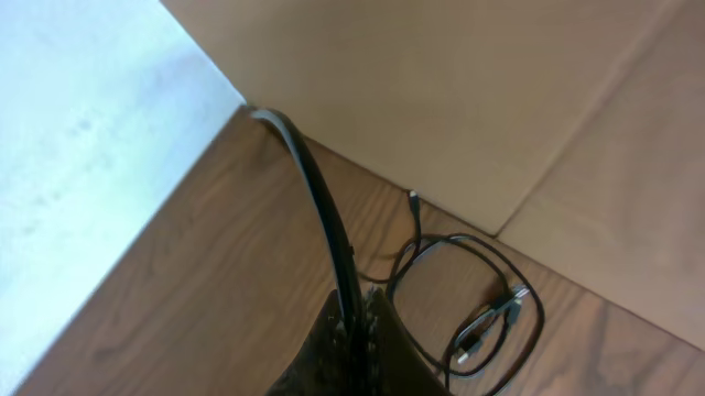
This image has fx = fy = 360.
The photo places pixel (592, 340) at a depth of 35.5 centimeters.
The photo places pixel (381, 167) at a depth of 42.8 centimeters.
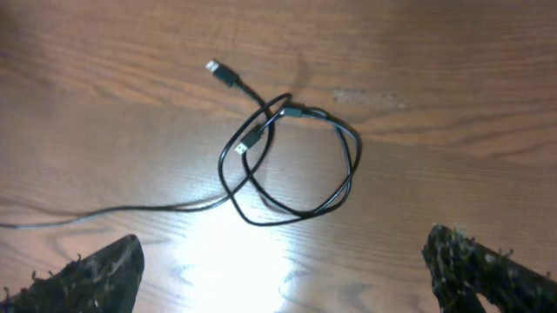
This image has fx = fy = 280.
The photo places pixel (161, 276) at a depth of 39.2 centimeters.
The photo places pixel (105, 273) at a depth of 7.5 centimeters.
